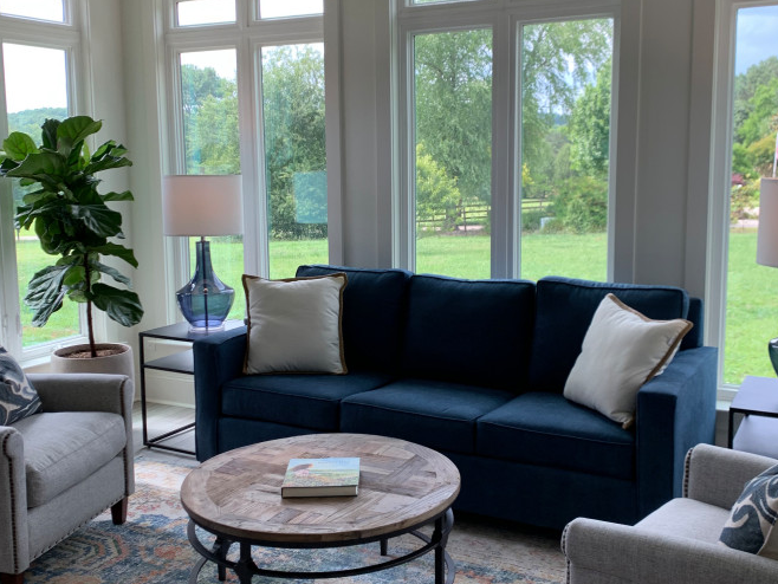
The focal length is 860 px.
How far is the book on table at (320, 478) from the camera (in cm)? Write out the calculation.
Endpoints: (283, 479), (359, 477)
True size ~ 23.5 cm
Size in the image = sqrt((359 - 283)**2 + (479 - 477)**2) = 76 px
Distance from the camera = focal length * true size / size in the image = 860 * 23.5 / 76 = 265.9 cm
